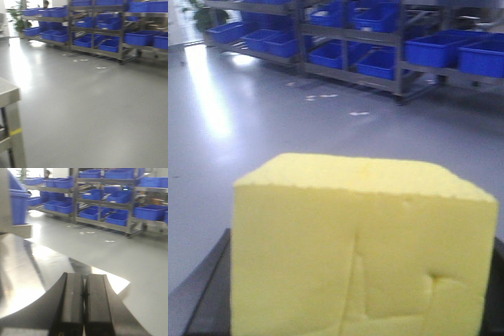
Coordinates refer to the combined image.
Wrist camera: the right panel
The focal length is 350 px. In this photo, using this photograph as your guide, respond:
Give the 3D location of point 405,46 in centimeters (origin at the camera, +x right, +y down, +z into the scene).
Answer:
(47.4, -83.4, 232.2)

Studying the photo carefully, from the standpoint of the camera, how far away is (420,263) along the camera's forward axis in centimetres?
7.9

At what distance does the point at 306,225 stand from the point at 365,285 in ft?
0.06

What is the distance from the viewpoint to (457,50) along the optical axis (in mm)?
2098

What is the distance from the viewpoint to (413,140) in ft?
8.13

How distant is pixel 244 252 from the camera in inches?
3.13

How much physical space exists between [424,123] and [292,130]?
1.04 metres

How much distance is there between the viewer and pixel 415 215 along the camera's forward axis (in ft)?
0.25

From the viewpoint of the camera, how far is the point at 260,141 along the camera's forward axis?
102.20 inches

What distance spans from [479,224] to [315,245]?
0.04 meters

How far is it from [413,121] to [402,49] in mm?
620

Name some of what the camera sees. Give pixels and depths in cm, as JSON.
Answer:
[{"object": "yellow foam block", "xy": [364, 237], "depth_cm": 7.8}]

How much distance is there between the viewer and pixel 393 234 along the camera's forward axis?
78mm

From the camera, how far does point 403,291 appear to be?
8.1 centimetres

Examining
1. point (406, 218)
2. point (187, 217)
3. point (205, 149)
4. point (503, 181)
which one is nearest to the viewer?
point (406, 218)

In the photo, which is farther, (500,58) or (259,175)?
(500,58)

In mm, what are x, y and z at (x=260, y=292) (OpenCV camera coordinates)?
(-17, 28, 80)

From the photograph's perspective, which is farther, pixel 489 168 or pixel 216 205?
pixel 489 168
